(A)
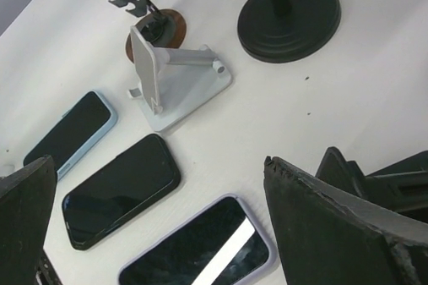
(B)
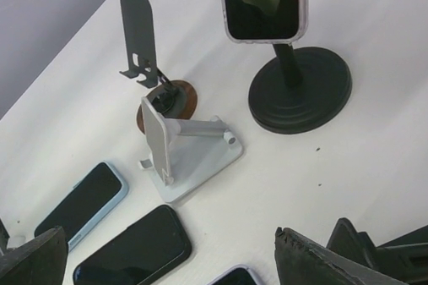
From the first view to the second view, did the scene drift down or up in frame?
down

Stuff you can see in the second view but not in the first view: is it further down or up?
up

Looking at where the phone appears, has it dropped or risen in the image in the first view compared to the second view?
risen

